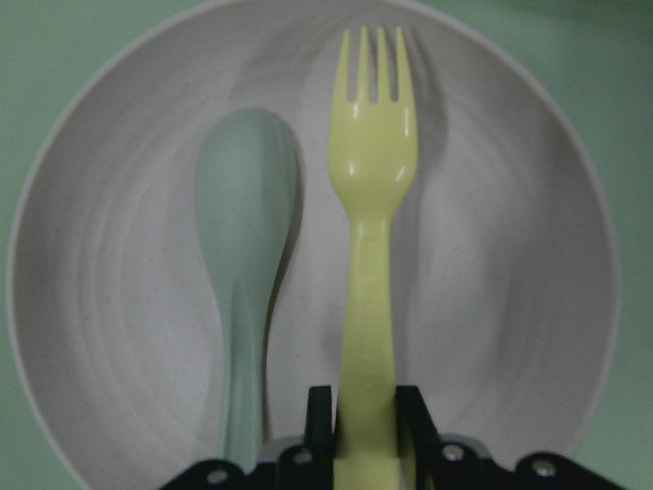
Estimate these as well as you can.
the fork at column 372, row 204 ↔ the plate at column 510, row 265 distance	6.0 cm.
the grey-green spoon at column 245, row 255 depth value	17.3 cm.
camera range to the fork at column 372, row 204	15.7 cm.
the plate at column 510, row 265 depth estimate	17.6 cm.
